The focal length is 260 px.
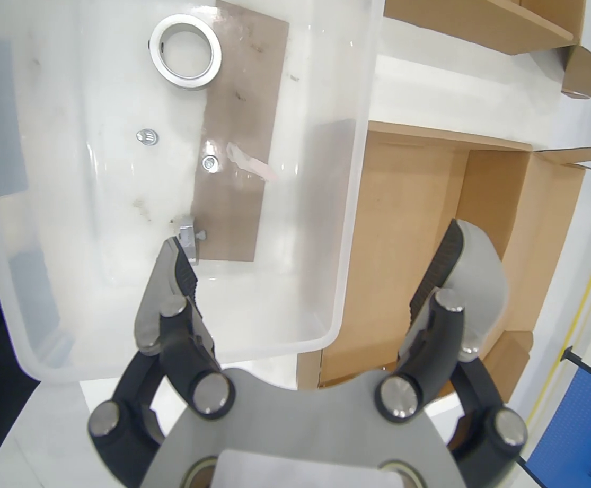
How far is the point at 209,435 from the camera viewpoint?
5.6 centimetres

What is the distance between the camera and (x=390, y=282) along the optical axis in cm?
32.3

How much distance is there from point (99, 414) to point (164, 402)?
0.886 feet

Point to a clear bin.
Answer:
(363, 113)

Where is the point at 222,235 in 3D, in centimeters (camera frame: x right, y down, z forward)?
(-6.6, -0.9, 24.2)

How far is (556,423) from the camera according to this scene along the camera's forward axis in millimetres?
2402

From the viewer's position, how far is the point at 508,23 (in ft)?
0.637

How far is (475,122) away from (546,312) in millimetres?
2530

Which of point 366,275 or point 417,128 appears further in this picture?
point 366,275

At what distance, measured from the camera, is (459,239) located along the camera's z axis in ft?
0.301

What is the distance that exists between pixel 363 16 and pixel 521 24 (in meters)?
0.188

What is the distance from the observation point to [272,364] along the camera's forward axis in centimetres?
31.7

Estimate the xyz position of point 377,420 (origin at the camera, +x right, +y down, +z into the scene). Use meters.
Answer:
(0.018, 0.039, 0.057)

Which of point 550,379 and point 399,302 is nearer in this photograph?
point 399,302

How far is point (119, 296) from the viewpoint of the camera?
235 mm

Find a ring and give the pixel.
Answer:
[186,52]

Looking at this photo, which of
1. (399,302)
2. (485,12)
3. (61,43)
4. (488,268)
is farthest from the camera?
(399,302)

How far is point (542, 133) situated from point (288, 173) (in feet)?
1.230

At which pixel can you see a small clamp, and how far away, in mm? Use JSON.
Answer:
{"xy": [188, 240], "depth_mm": 229}

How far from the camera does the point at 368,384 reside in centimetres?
6.3
